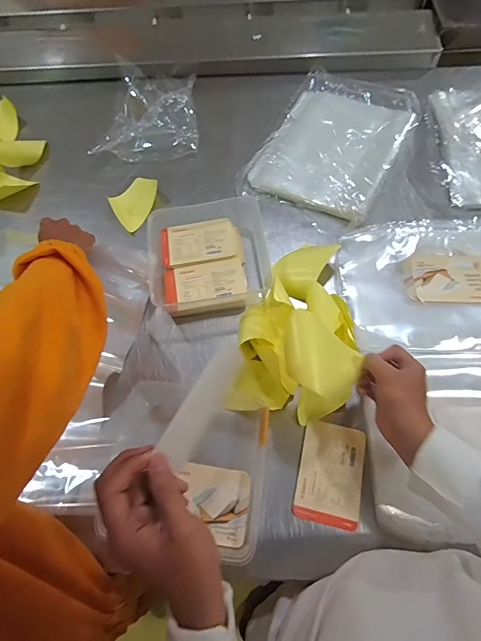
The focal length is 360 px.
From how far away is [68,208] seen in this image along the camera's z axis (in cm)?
75.2

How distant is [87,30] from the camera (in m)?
0.962

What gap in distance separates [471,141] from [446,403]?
0.526m

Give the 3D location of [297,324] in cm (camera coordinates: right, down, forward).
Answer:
(7.2, 0.5, 46.5)

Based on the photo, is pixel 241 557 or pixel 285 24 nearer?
pixel 241 557

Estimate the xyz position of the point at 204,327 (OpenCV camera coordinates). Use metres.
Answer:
(-0.061, 0.012, 0.612)

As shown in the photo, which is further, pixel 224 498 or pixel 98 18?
pixel 98 18

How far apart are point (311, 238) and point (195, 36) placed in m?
0.695

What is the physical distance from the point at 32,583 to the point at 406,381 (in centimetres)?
45.1

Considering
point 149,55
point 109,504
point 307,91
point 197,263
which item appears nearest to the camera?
point 109,504

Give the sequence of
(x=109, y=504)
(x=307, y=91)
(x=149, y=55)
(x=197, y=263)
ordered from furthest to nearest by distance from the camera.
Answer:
(x=149, y=55)
(x=307, y=91)
(x=197, y=263)
(x=109, y=504)

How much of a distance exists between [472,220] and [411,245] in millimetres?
144

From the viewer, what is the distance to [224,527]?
0.458 metres

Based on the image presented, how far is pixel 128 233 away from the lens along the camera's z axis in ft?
2.345

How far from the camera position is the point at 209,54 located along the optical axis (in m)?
0.927

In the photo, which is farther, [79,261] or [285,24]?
[285,24]

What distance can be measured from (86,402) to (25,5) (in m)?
1.730

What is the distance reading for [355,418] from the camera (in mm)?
529

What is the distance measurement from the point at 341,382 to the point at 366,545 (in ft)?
0.697

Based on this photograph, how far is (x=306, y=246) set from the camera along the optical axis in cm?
67.9

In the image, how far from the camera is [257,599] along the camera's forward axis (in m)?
0.490

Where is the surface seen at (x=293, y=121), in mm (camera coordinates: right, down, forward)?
(107, -401, 735)

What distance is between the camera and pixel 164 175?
75.7 centimetres
